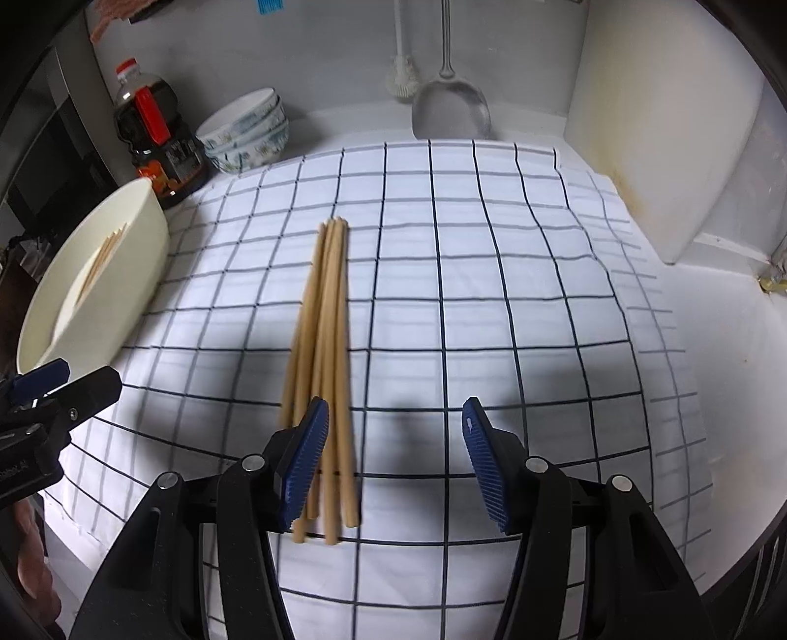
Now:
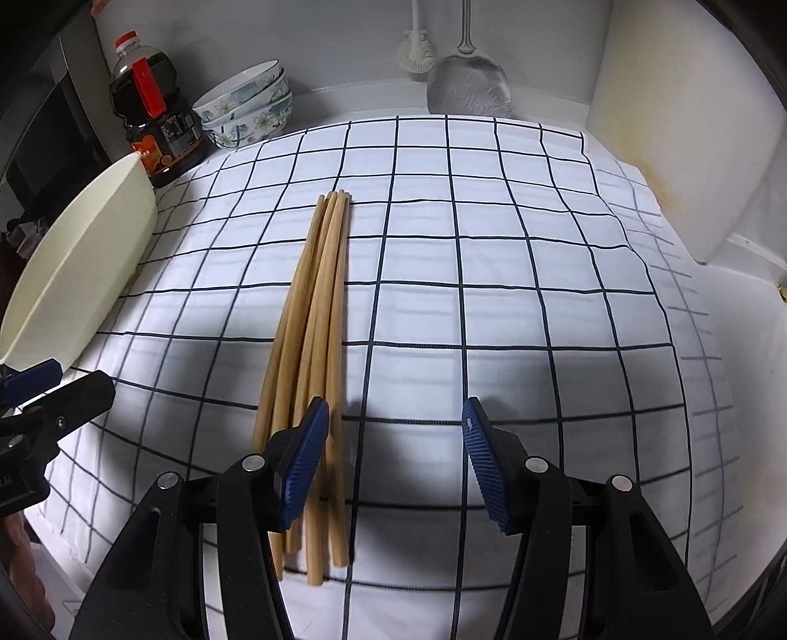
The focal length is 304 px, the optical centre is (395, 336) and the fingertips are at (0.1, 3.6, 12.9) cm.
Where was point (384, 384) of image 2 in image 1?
[381, 381]
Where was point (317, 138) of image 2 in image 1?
[314, 165]
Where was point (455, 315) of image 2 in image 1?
[437, 325]
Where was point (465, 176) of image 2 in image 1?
[446, 198]
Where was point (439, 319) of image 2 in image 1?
[424, 328]
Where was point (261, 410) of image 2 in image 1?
[285, 406]
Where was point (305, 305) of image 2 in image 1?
[314, 320]
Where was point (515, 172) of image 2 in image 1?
[492, 192]
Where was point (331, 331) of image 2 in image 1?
[337, 341]
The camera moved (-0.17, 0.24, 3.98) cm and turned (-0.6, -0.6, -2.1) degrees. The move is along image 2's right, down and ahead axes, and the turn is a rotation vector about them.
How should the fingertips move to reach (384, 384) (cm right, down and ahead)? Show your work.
Match in image 1: (381, 381)
Lens distortion: small
Without the rotation = (381, 381) rotated by (0.6, 0.6, 2.1) degrees = (383, 377)
Parallax in y = 377 - 384 = -7 px, too small to triangulate
Depth ≈ 14.4 cm
Right of the camera = (x - centre x) * depth / focal length = (384 - 395) * 14.4 / 304 = -0.5 cm
Down from the camera = (y - centre y) * depth / focal length = (384 - 336) * 14.4 / 304 = 2.3 cm
From the fingertips = (right, down, depth) - fingertips = (-0.5, 2.3, 14.4) - (0.1, 3.6, 12.9) = (-0.6, -1.3, 1.5) cm
Is that point where the fingertips would close? no
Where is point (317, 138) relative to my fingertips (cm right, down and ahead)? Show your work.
Match in image 1: (314, 165)
Lens distortion: too large to triangulate
Depth ≈ 24.4 cm
Right of the camera ≈ -7.6 cm
Down from the camera ≈ -19.4 cm
From the fingertips = (right, down, depth) - fingertips = (-7.6, -19.4, 24.4) - (0.1, 3.6, 12.9) = (-7.7, -23.0, 11.5) cm
Is that point where the fingertips would close? no
